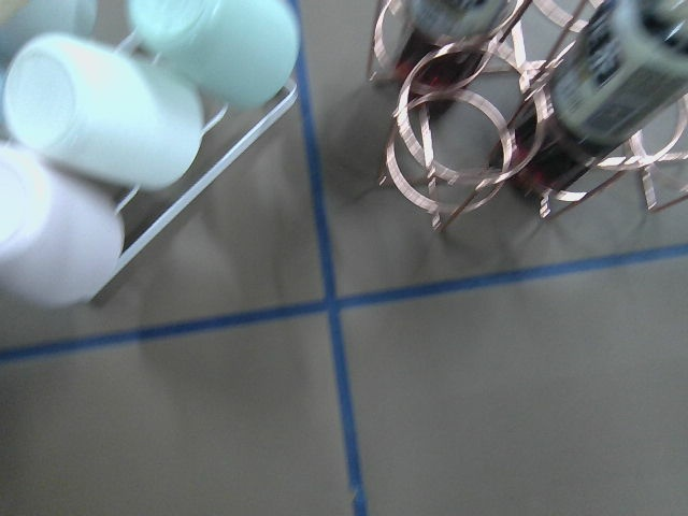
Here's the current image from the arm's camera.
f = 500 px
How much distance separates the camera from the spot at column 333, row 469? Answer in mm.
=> 360 mm
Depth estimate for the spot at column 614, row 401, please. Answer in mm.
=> 374 mm
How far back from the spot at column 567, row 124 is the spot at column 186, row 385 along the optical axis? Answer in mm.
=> 51 mm
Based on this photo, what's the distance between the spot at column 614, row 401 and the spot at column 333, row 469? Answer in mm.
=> 215 mm
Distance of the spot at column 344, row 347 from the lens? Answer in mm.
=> 373 mm
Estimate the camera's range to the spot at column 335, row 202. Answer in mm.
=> 389 mm
